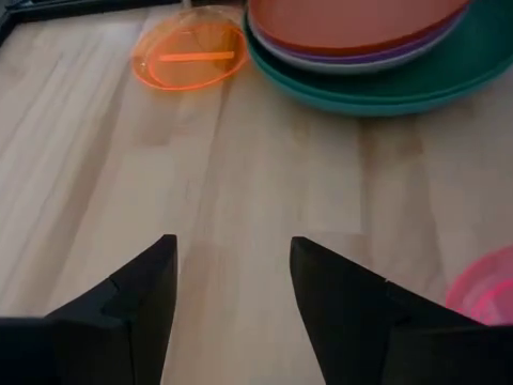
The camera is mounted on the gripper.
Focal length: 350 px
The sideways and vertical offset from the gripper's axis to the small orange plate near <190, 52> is 0.034 meters to the left and 0.076 meters up.
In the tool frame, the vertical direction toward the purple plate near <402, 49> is up.
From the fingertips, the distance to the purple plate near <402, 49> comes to 0.272 meters.
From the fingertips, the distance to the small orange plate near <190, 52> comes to 0.373 meters.
